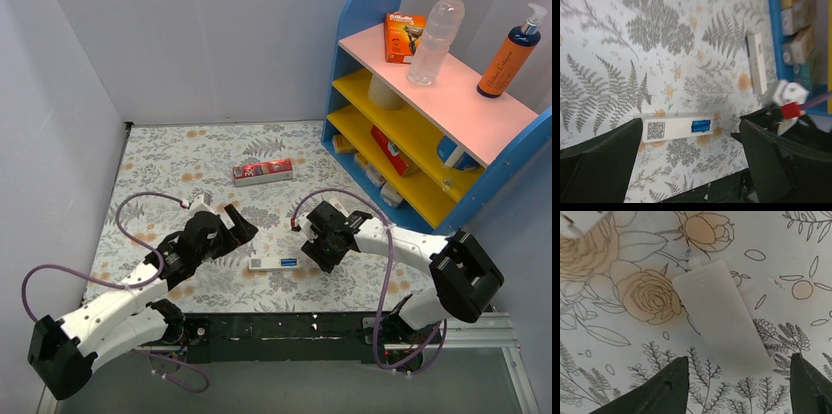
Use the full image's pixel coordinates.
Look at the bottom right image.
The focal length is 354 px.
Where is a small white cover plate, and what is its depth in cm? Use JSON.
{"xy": [720, 315], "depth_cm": 15.7}
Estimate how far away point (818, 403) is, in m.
0.093
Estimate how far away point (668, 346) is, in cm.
16.6
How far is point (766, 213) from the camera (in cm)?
13.2
